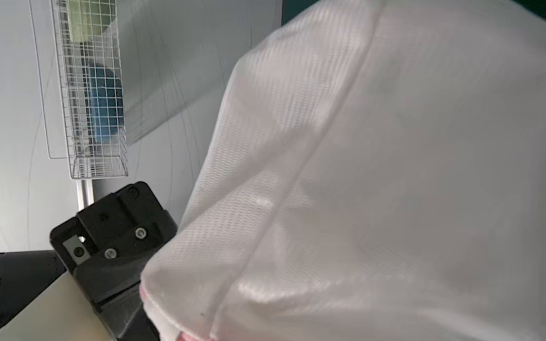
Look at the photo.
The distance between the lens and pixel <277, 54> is 0.13 metres.
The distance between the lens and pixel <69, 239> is 0.20 metres.
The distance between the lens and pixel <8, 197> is 0.61 metres.
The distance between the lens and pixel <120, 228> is 0.21 metres.
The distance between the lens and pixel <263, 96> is 0.13 metres.
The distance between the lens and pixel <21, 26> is 0.58 metres.
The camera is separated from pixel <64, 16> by 0.54 metres.
